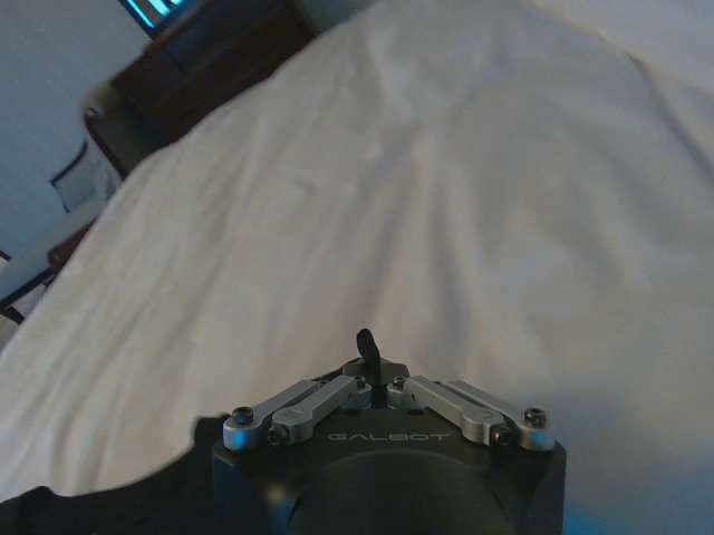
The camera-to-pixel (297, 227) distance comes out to 0.50 m.
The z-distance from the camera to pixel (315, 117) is 0.73 m.
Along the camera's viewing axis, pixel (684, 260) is 0.24 m out.
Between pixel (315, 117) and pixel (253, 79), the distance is 2.15 m.
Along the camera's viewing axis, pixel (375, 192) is 0.46 m out.
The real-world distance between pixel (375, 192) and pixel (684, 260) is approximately 0.28 m.
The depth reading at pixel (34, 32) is 2.81 m.
